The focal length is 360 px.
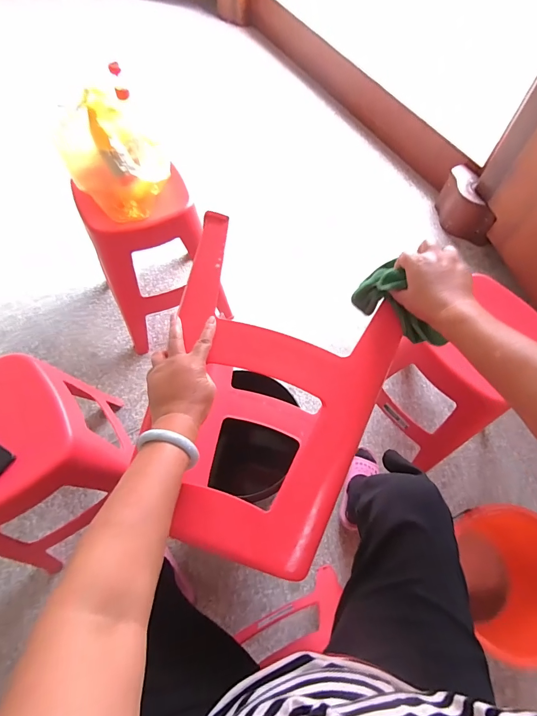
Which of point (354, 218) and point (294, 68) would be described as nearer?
point (354, 218)

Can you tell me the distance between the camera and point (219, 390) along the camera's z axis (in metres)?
0.816

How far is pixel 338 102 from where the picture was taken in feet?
6.535

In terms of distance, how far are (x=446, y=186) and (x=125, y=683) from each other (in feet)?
5.981

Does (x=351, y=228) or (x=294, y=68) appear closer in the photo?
(x=351, y=228)

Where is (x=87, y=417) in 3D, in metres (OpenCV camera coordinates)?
(-0.567, 0.189, 1.144)

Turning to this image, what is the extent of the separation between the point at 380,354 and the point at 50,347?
3.770ft

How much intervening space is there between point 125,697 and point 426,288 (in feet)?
1.588

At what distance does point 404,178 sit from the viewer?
1.738 m

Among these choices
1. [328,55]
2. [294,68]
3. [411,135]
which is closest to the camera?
[411,135]

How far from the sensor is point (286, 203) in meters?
1.991

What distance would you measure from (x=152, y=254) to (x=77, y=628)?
4.389 ft

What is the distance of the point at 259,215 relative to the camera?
1959 mm

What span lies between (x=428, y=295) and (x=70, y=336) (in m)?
1.194

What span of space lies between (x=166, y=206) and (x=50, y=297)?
658 millimetres

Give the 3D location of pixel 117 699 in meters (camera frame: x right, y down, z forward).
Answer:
(-0.101, 0.228, 0.233)

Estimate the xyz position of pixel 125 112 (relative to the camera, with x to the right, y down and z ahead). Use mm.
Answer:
(-804, -1386, 2137)

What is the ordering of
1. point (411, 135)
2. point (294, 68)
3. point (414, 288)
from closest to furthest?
point (414, 288)
point (411, 135)
point (294, 68)

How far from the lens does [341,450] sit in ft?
1.596

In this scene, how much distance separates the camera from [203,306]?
55.9 cm

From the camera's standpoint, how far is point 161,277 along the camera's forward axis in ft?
4.578

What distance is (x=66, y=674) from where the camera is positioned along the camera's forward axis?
8.95 inches

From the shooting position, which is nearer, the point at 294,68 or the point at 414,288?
the point at 414,288
